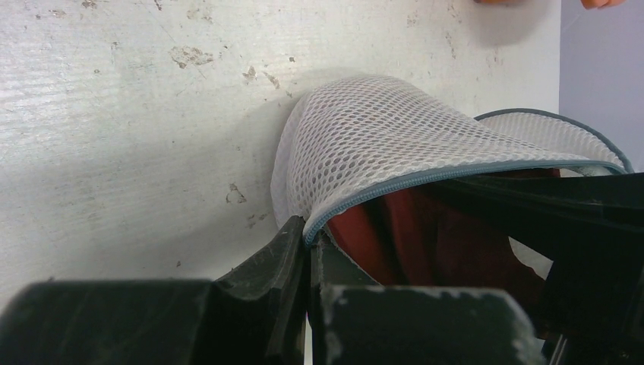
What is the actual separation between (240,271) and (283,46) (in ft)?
0.54

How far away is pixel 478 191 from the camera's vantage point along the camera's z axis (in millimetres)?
158

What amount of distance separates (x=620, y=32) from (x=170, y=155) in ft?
2.32

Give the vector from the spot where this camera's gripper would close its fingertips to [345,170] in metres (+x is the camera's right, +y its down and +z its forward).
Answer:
(0.015, -0.023, -0.020)

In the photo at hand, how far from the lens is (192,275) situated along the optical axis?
0.602 feet

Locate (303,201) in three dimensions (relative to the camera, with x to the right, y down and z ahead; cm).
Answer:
(-0.7, 0.6, 14.6)

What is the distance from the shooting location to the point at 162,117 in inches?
6.55

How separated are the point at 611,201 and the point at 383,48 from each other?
19.6 cm

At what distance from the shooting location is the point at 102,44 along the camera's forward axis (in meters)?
0.15

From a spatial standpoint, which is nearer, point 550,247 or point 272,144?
point 550,247

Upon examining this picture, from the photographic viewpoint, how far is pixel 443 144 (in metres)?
0.13

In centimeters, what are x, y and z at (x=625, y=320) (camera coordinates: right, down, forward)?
(11.7, 5.1, 12.4)

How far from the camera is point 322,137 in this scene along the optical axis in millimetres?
153

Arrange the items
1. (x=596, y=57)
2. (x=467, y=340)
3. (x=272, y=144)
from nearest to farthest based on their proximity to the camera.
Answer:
(x=467, y=340), (x=272, y=144), (x=596, y=57)

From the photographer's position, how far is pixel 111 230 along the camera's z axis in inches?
6.14

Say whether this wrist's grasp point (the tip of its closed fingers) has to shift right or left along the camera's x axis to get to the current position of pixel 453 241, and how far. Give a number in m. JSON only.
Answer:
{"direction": "right", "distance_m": 0.080}

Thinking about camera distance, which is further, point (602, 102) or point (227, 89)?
point (602, 102)

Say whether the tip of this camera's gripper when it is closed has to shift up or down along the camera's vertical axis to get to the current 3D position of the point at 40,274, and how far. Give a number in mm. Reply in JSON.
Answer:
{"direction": "down", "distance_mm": 21}

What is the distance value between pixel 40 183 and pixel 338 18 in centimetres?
20.3

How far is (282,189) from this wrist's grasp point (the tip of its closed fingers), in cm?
4.4

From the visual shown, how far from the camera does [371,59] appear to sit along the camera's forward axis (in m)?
0.26

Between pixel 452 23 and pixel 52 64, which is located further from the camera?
pixel 452 23

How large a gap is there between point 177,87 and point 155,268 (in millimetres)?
95

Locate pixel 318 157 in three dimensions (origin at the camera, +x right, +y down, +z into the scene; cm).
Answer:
(-0.1, -1.3, 14.4)

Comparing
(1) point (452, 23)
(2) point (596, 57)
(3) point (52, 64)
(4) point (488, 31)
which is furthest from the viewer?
(2) point (596, 57)

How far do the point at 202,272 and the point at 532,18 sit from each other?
21.68 inches

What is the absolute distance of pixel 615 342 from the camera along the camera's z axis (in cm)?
12.4
